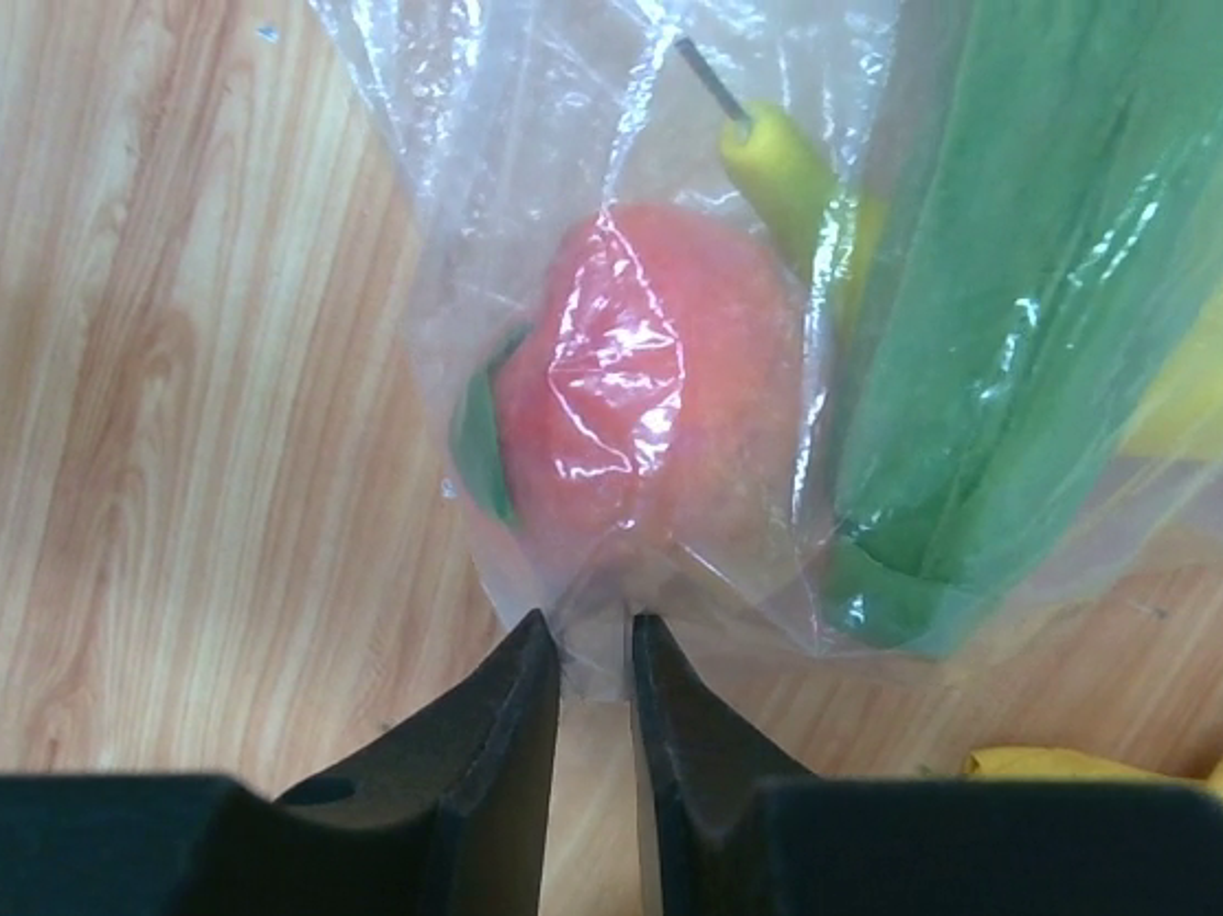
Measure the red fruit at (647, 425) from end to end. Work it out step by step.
True size ≈ 6.6 cm
Edge pixels: (647, 205), (647, 550)
Size in pixels = 550 − 205 = 345 px
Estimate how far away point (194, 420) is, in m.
0.20
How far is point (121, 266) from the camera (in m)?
0.19
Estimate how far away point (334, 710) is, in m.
0.21
